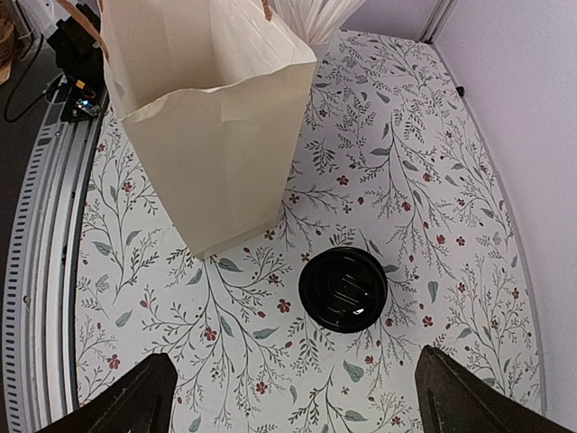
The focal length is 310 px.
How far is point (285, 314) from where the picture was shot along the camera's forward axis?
359 mm

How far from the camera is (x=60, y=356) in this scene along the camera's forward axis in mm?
292

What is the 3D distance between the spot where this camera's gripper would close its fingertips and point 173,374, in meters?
0.04

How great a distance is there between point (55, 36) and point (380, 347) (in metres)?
0.65

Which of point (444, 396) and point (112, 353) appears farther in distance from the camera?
point (112, 353)

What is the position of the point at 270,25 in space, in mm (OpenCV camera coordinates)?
(-12, -122, 173)

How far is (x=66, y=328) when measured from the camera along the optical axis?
30.8 cm

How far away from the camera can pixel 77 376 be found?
287mm

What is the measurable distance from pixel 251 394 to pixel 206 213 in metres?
0.22

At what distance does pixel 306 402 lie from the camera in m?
0.32

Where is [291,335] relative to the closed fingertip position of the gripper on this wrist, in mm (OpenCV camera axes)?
(1, 93, 257)

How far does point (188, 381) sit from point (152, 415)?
279 mm

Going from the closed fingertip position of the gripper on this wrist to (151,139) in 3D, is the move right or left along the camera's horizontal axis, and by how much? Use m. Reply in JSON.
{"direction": "left", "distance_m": 0.077}

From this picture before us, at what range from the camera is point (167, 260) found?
36.4 cm

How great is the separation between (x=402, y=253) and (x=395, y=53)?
1.489 feet

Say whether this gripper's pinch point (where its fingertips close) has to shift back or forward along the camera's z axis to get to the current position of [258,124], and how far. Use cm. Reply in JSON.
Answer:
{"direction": "forward", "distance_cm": 9.6}

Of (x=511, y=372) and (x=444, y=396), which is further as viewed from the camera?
(x=511, y=372)

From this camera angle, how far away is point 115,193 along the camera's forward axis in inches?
15.25

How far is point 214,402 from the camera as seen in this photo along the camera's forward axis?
1.005ft

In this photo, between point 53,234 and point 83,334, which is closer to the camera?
point 83,334

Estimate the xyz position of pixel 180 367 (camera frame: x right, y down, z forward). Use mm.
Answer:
(-129, 181, 317)

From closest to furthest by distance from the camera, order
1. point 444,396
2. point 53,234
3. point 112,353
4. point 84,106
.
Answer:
point 444,396, point 112,353, point 53,234, point 84,106

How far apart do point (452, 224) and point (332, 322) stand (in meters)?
0.27

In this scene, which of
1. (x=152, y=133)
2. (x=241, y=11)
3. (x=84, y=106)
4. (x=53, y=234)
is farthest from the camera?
(x=84, y=106)

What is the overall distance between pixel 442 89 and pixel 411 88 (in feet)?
0.28

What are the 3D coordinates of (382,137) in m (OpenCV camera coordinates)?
(0.154, -0.127, 0.484)

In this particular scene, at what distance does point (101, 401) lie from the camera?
0.195 feet
